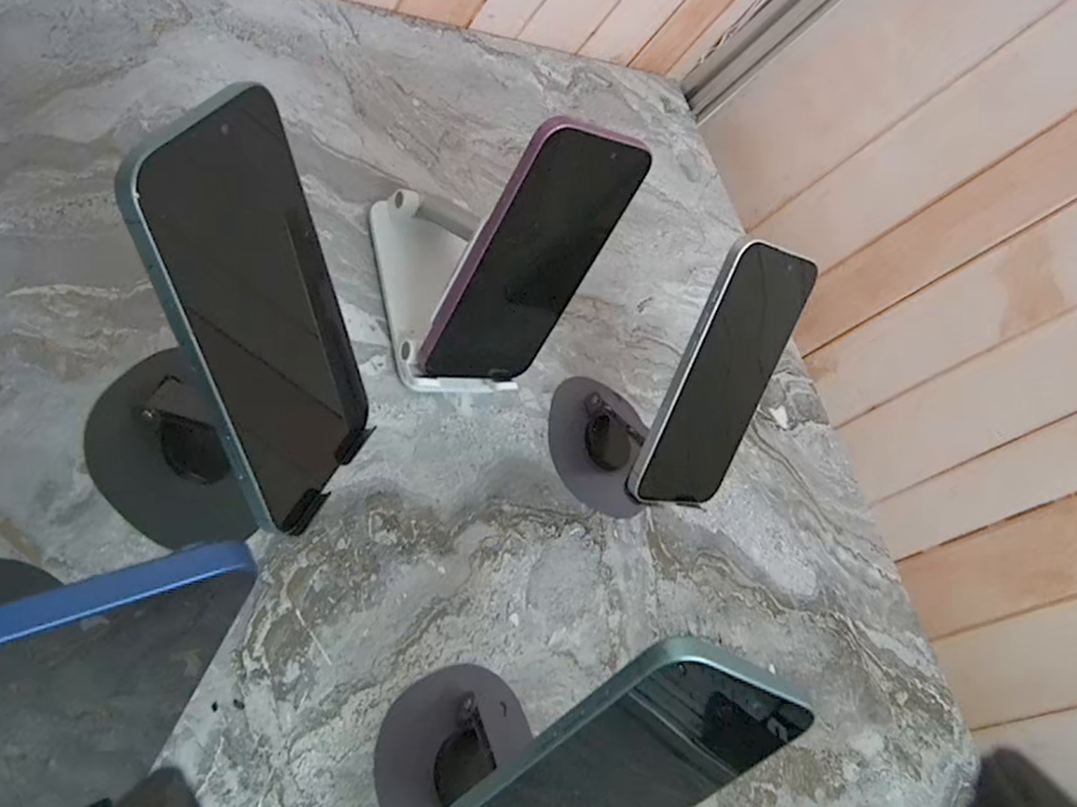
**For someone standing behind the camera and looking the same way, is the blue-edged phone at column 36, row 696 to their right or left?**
left

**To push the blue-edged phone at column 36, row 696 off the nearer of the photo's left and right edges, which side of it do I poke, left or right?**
right

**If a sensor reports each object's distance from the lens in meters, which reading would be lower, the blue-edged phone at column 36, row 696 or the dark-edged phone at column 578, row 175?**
the blue-edged phone

